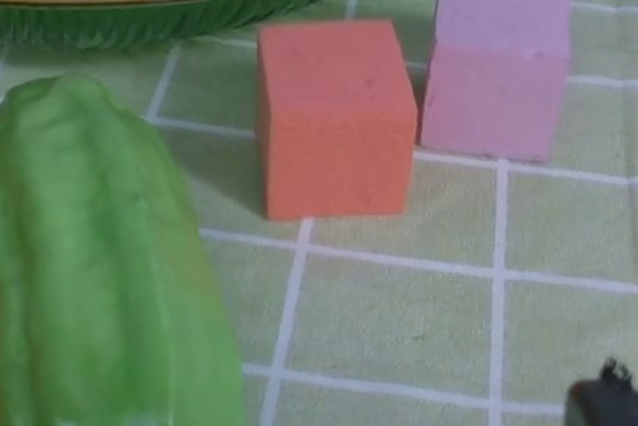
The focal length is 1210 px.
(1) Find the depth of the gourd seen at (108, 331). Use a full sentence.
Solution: In camera coordinates, the gourd seen at (108, 331) has a depth of 22.3 centimeters.
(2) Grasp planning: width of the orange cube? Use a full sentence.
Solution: Edge to edge, the orange cube spans 3.8 centimeters.
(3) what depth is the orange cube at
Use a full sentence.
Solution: The camera is separated from the orange cube by 28.2 centimeters.
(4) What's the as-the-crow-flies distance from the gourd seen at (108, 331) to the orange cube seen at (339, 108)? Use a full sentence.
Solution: Measured point to point, the gourd seen at (108, 331) and the orange cube seen at (339, 108) are 8.7 centimeters apart.
